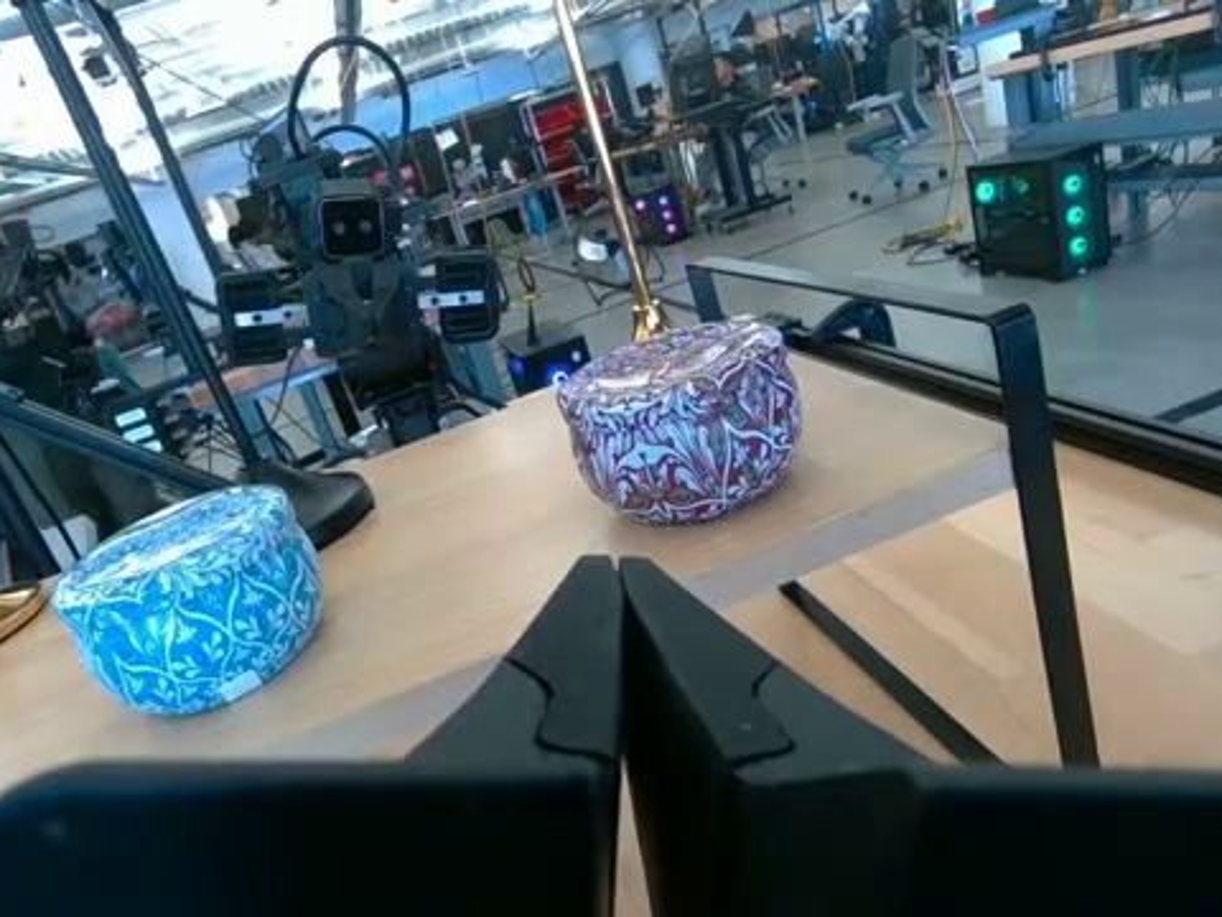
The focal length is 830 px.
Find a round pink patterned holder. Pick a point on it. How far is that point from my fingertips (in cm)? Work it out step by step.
Where the fingertips would meet: pixel (624, 594), depth ≈ 10.9 cm
Round pink patterned holder: pixel (681, 408), depth ≈ 19.4 cm
Ahead = object depth − fingertip depth = 19.4 − 10.9 = 8.5 cm
Right of the fingertips ≈ 2.1 cm
Down from the fingertips ≈ -2.9 cm
Distance = √(ahead² + right² + down²) = √(8.5² + 2.1² + (-2.9)²) = 9.2 cm
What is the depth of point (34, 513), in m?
0.736
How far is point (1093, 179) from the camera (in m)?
3.148
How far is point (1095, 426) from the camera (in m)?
0.459
